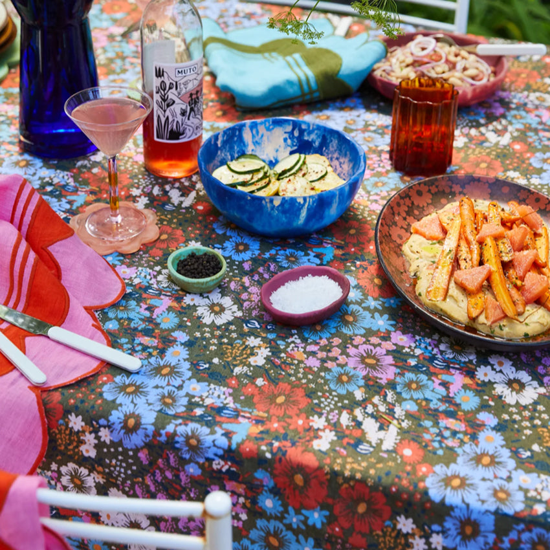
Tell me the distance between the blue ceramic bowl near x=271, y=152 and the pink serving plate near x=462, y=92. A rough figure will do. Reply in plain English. Measured in 3D, the distance from the blue ceramic bowl near x=271, y=152 to the pink serving plate near x=462, y=92 is 1 ft.
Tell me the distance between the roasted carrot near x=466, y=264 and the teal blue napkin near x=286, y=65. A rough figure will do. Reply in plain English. Measured in 3D, the distance from the roasted carrot near x=466, y=264 to the teal blue napkin near x=286, y=65 is 2 ft.
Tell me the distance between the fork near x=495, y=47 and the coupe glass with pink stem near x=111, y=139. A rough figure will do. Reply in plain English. Measured in 3D, the distance from the fork near x=495, y=47 to the coupe glass with pink stem near x=111, y=139 is 2 ft.
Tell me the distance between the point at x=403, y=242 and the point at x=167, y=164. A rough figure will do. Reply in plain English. Measured in 3D, the distance from the point at x=403, y=242 to the point at x=167, y=164 is 1 ft.
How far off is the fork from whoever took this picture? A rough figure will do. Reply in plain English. From the lens, the fork is about 5 ft away.
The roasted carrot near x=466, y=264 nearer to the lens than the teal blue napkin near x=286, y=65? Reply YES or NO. YES
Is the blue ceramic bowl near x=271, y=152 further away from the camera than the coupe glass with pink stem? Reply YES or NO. YES
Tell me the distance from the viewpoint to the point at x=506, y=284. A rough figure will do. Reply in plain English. The camera depth at the point at x=506, y=284 is 4 ft.
